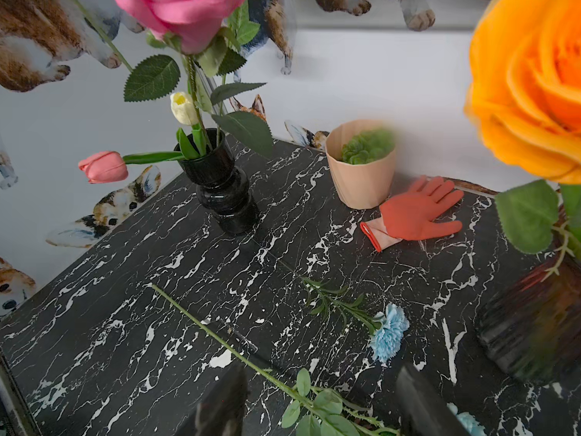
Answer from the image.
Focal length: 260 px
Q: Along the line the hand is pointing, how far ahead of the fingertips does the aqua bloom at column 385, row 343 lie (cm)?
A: 17.8 cm
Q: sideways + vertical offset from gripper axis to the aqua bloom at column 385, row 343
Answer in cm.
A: 8.0 cm right / 18.6 cm down
